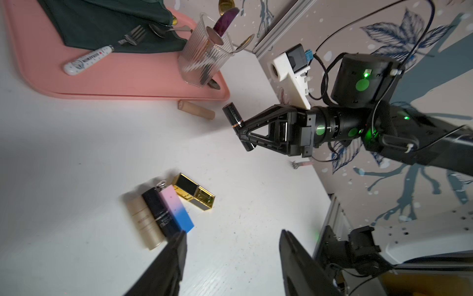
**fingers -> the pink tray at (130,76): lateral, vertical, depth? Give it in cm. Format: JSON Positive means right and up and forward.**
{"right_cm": -18, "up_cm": 6, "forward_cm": 25}

